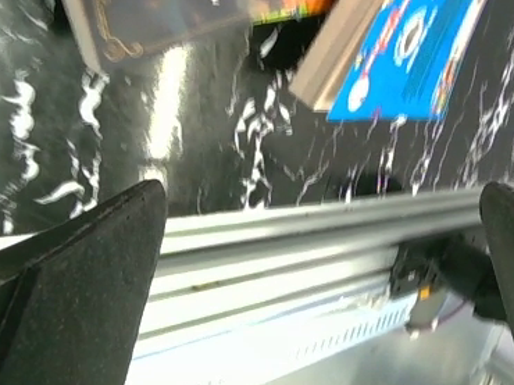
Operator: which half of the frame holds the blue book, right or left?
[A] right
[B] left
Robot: A
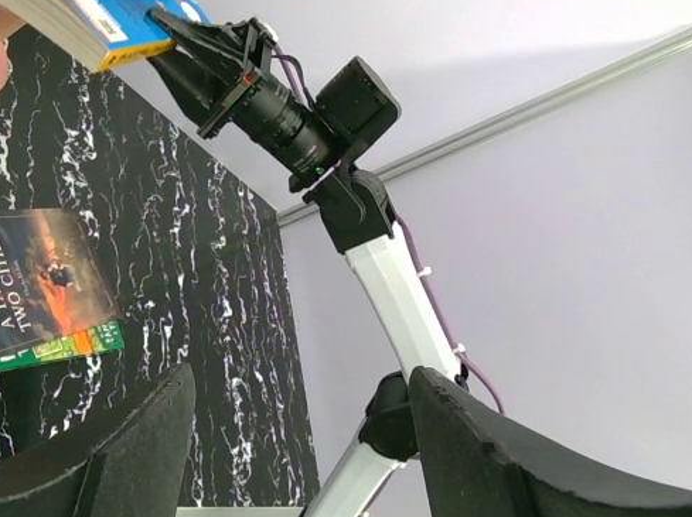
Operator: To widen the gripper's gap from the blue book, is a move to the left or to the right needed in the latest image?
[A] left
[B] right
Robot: B
